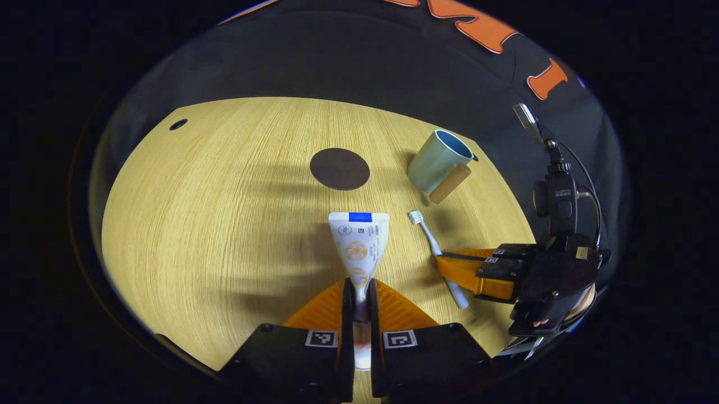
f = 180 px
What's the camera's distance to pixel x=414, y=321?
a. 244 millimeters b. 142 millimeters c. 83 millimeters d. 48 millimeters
c.
